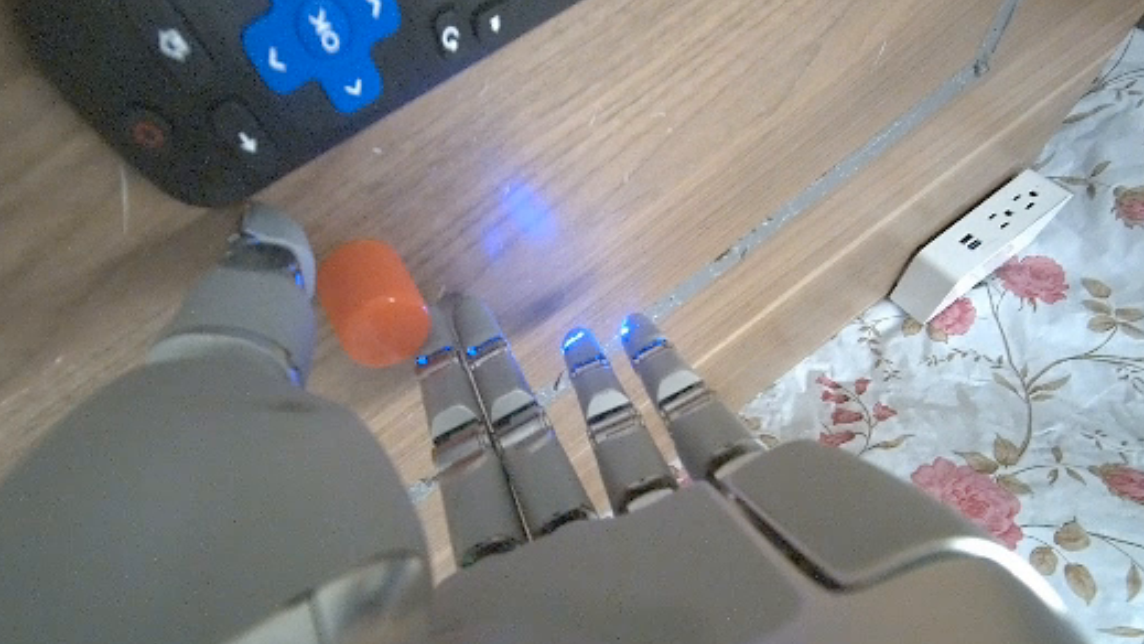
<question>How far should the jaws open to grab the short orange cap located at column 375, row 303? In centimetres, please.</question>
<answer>I'd say 2.4 centimetres.</answer>
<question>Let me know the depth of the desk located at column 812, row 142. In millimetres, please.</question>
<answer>Looks like 239 millimetres.</answer>
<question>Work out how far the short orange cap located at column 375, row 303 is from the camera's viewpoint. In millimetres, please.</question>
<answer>Roughly 135 millimetres.</answer>
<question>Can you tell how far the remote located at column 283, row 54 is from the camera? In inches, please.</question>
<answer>Its depth is about 3.5 inches.</answer>
